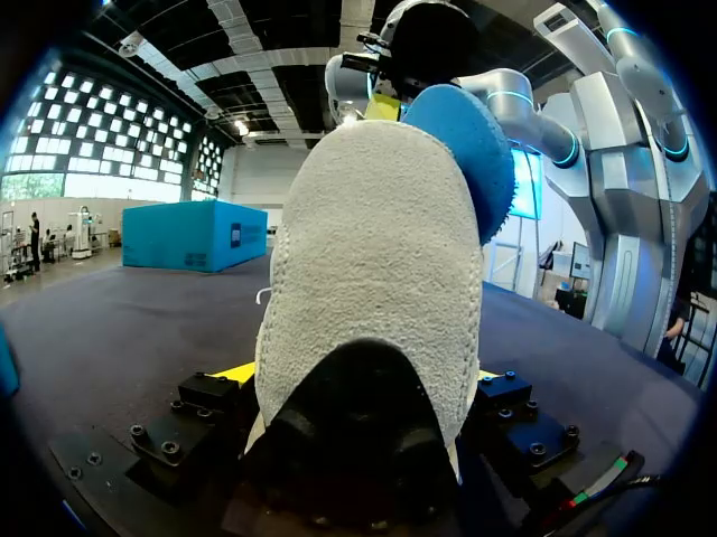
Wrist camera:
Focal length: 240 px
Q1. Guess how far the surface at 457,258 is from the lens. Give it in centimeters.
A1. It's 6.0 cm away.

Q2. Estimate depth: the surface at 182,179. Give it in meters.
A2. I'd estimate 4.550 m.

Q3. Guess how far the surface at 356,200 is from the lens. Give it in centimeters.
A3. Close to 6.1 cm.

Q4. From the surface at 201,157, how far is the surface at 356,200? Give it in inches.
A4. About 280.9 in.

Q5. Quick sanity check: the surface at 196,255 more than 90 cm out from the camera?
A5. No

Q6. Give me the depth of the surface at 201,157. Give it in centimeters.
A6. The camera is 485.1 cm from the surface at 201,157.

